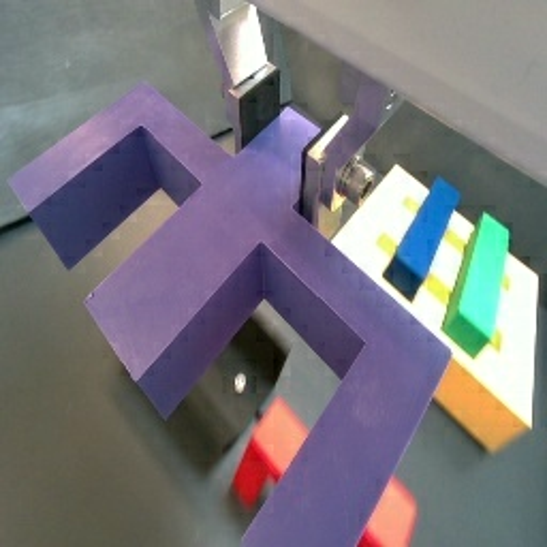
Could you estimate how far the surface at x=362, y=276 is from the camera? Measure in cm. 11.2 cm
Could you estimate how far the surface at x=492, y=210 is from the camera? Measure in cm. 53.5 cm
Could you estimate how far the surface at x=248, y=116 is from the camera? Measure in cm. 13.7 cm
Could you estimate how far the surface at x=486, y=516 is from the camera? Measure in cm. 31.2 cm
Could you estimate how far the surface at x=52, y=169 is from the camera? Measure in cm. 14.2 cm
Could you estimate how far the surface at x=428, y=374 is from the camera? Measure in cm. 9.7 cm
